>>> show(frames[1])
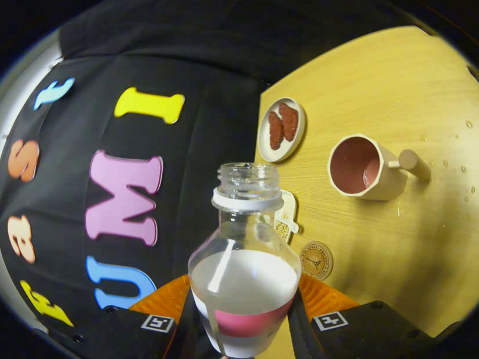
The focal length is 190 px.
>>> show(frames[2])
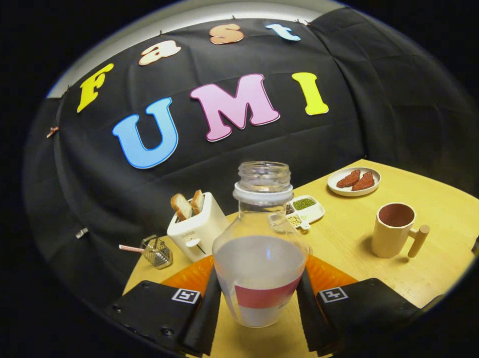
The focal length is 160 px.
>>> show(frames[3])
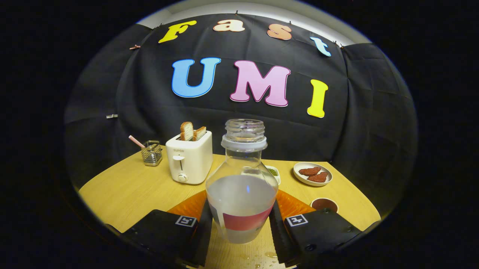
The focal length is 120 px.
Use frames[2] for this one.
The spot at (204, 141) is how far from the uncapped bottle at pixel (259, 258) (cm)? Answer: 63.5
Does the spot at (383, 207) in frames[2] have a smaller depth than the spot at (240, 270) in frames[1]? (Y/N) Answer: N
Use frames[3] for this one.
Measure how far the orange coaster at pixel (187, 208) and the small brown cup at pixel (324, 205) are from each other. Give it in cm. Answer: 30.4
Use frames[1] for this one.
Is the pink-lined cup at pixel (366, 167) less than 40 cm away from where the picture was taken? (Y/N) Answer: Y
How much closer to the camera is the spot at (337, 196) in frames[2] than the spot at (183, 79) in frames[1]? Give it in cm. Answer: 26.6
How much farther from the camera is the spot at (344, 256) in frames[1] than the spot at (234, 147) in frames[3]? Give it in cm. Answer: 19.7
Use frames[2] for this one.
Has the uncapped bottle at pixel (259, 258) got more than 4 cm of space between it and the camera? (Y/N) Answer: Y
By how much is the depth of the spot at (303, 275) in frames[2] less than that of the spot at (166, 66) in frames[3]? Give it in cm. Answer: 44.3
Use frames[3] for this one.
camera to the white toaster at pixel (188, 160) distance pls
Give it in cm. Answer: 34.5
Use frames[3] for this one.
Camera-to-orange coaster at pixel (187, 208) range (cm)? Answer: 8.6
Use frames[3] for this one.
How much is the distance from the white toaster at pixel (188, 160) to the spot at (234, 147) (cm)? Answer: 30.9
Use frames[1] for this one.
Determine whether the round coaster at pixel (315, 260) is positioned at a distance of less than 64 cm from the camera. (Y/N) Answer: Y
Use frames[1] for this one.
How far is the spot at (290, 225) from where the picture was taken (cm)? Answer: 43.6
